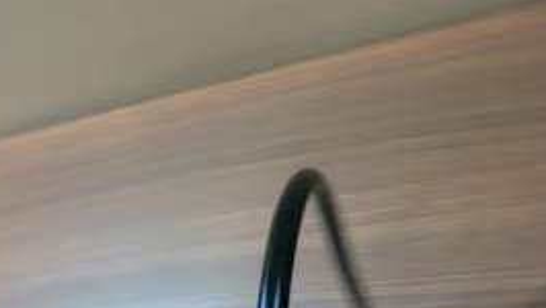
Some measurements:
Distance of the surface at x=462, y=165 from the lens? In cm, please.
approximately 46.8 centimetres
Is the surface at x=109, y=231 in front of the surface at x=479, y=107, as seen from the camera?
no
How far away from the viewer does the surface at x=241, y=60 sit? In cm, please.
approximately 61.7 centimetres
distance from camera to the surface at x=411, y=218? In cm, please.
approximately 46.7 centimetres
The surface at x=132, y=27 and the surface at x=411, y=218: distance? In cm, please.
approximately 29.8 centimetres
